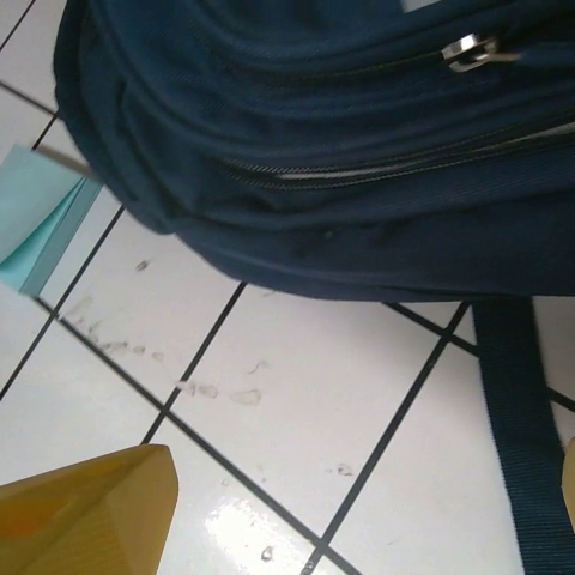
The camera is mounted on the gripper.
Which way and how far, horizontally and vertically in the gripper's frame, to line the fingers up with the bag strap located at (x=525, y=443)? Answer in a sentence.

To center the bag strap located at (x=525, y=443) on the tool axis, the gripper moves 6 centimeters to the right and 6 centimeters down.

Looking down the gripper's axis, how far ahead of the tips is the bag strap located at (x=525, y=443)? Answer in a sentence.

Along where the gripper points, the separation between its tips and the bag strap located at (x=525, y=443) is 7 centimeters.

